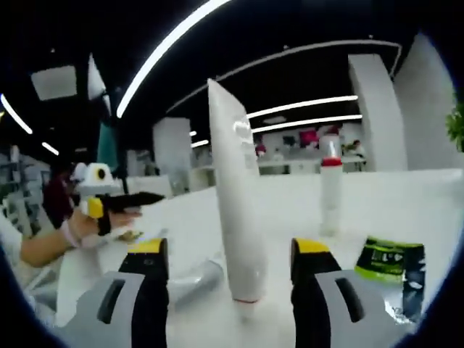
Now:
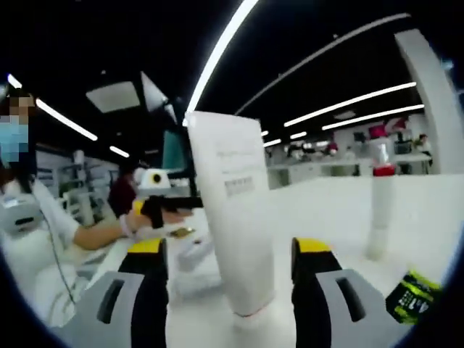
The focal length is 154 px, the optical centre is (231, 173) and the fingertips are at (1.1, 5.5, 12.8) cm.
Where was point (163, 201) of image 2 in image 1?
[109, 201]
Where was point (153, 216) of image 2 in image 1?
[101, 219]
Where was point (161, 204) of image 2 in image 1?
[107, 205]
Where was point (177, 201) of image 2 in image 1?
[124, 199]
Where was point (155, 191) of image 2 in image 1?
[100, 189]
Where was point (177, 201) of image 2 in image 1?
[125, 199]
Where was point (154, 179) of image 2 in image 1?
[98, 175]
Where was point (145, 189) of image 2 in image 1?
[90, 187]
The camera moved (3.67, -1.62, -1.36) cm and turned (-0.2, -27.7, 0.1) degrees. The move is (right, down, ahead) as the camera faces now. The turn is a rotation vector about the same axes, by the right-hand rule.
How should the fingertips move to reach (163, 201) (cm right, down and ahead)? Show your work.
In image 1: (109, 201)
Lens distortion: too large to triangulate
Estimated depth ≈ 29.7 cm
Right of the camera ≈ -14.1 cm
Down from the camera ≈ 5.9 cm
From the fingertips = (right, down, depth) − fingertips = (-14.1, 5.9, 29.7) − (1.1, 5.5, 12.8) = (-15.2, 0.4, 16.9) cm
Between the fingers? no
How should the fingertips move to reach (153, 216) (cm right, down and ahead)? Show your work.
In image 1: (101, 219)
Lens distortion: too large to triangulate
Estimated depth ≈ 27.6 cm
Right of the camera ≈ -15.8 cm
Down from the camera ≈ 8.7 cm
From the fingertips = (right, down, depth) − fingertips = (-15.8, 8.7, 27.6) − (1.1, 5.5, 12.8) = (-16.9, 3.2, 14.8) cm
Between the fingers? no
